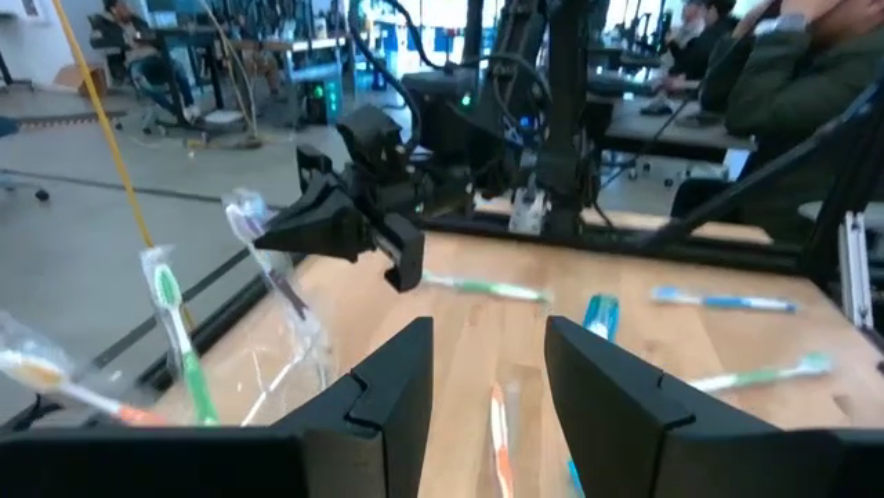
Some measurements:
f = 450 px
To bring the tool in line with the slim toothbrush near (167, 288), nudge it left.
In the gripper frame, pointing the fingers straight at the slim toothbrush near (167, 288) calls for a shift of 21.1 centimeters to the left and 7.8 centimeters down.
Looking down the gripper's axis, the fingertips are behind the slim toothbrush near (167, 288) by 19.5 centimeters.
